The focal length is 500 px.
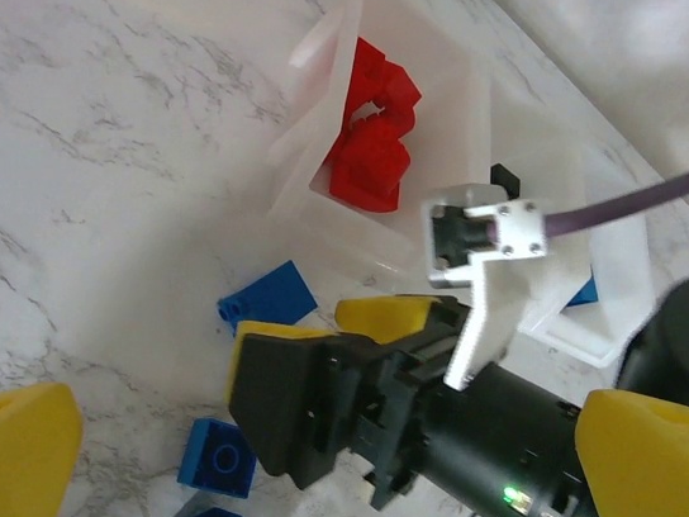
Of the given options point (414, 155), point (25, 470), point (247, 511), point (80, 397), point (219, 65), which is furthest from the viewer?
point (414, 155)

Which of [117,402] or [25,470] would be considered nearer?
[25,470]

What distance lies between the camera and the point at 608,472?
8.7cm

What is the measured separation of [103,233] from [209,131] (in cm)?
9.7

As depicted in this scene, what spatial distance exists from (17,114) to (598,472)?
285 mm

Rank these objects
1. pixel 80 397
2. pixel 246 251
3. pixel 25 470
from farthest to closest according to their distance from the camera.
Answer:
pixel 246 251, pixel 80 397, pixel 25 470

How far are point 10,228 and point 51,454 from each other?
18.6cm

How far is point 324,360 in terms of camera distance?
0.181 meters

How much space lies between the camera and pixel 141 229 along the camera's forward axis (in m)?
0.268

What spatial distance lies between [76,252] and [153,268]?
39 mm

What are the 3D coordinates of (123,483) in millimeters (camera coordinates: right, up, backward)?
(-105, -107, -230)

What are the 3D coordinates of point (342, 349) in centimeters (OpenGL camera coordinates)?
(-0.1, -3.2, -17.8)

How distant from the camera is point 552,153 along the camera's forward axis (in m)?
0.438

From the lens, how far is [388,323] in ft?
0.918

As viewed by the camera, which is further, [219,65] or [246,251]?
[219,65]

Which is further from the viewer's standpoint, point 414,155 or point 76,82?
point 414,155

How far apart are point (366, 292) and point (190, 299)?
0.129 metres

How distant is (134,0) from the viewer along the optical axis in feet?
0.991

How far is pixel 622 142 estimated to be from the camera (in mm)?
723

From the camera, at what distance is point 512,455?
0.574ft

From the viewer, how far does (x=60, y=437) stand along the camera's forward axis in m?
0.088

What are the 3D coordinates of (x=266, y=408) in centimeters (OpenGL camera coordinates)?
(-3.0, -5.8, -19.1)

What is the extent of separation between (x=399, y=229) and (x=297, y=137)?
103mm
